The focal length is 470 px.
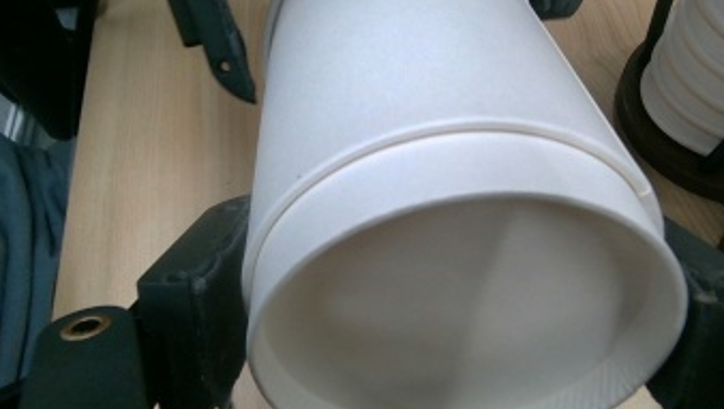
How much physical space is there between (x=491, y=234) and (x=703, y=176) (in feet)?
0.592

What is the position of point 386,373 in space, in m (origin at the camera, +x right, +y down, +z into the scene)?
(0.004, 0.029, 0.081)

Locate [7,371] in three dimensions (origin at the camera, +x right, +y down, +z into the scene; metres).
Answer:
(-0.155, 0.073, 0.213)

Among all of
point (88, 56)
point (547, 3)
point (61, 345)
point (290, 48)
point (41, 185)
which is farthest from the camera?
point (88, 56)

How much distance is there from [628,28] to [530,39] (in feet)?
0.739

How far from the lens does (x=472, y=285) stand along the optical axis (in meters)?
0.072

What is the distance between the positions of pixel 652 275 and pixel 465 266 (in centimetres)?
2.7

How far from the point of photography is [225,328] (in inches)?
2.96

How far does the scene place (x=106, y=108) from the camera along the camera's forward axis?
0.971 feet

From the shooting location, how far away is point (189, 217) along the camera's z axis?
0.244 metres

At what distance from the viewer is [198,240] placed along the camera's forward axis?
0.256 ft

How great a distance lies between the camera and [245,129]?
0.873ft

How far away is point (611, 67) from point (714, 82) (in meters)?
0.077

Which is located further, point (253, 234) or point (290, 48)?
point (290, 48)

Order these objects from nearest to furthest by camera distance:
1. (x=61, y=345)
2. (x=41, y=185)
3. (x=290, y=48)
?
(x=61, y=345) < (x=290, y=48) < (x=41, y=185)

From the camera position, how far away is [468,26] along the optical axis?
72 mm

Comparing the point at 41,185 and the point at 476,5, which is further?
the point at 41,185

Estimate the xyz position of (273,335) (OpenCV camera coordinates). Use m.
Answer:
(-0.013, 0.020, 0.072)

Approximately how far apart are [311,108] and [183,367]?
0.142 feet

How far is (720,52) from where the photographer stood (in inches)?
6.31

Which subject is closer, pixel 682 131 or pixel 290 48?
pixel 290 48

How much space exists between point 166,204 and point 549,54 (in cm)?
22.3

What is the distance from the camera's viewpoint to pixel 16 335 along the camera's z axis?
22.1cm
